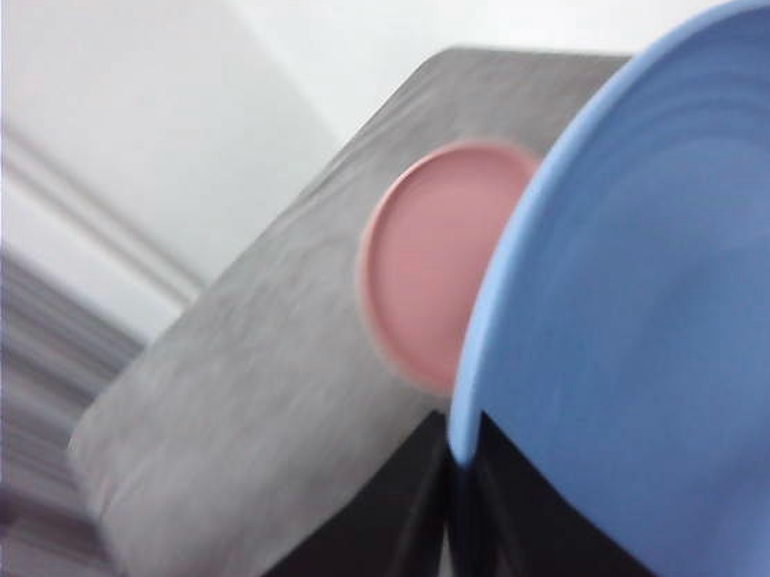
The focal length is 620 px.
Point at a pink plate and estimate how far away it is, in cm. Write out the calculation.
Location: (435, 227)
Edge pixels: (390, 357), (473, 141)
Size in the image = √((473 - 390)² + (357 - 141)²) = 231 px
True size ≈ 17.0 cm
Depth = focal length · true size / size in the image = 620 · 17.0 / 231 = 45.6 cm
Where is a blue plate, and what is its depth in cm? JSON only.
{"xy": [675, 345], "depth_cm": 15.4}
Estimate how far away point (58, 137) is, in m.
1.266
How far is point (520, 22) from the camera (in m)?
0.824
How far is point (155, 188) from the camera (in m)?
1.407
